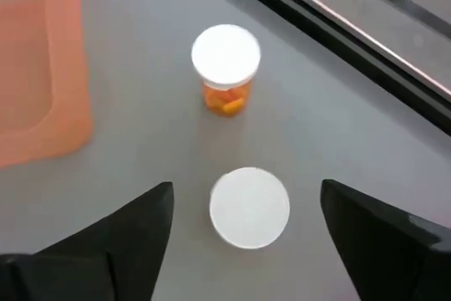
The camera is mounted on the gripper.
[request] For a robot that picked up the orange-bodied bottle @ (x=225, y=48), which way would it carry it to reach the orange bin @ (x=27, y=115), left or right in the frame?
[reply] Left
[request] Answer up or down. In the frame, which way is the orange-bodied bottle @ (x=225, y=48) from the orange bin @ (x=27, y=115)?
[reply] Up
